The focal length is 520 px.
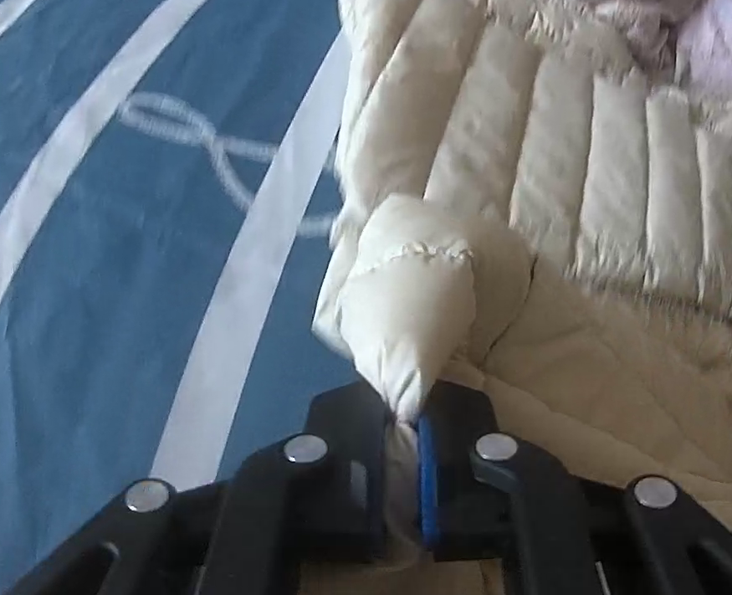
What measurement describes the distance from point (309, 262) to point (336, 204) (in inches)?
1.57

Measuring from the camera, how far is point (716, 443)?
0.817 ft

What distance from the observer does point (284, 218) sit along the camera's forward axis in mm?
272

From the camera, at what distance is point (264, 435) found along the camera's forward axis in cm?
22.8

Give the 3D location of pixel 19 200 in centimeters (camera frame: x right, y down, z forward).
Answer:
(-19.0, -4.5, 23.2)

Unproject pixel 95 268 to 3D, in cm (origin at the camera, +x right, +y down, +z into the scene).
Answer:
(-13.6, -1.1, 23.4)

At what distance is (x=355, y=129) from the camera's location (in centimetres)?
25.8

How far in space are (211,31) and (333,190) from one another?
0.516 feet

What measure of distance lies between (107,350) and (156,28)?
0.23 m

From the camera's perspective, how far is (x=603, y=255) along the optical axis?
0.27 m

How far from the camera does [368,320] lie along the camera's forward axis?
0.381ft

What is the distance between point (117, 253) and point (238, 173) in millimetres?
82

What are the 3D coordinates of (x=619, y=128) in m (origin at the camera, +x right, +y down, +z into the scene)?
(0.159, -0.102, 0.281)

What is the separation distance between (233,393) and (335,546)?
17.0cm

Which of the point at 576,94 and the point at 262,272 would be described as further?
the point at 576,94

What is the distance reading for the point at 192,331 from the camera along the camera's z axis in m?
0.24

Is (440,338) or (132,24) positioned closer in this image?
(440,338)

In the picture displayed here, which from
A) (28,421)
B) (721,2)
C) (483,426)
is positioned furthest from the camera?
(721,2)

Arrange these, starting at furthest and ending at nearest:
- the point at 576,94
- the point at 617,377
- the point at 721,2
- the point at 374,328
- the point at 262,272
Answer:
the point at 721,2 > the point at 576,94 > the point at 262,272 > the point at 617,377 > the point at 374,328

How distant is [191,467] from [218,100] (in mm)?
213

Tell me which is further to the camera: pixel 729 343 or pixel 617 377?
pixel 729 343

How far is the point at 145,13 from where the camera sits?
12.07 inches

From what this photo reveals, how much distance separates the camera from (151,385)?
0.735 ft
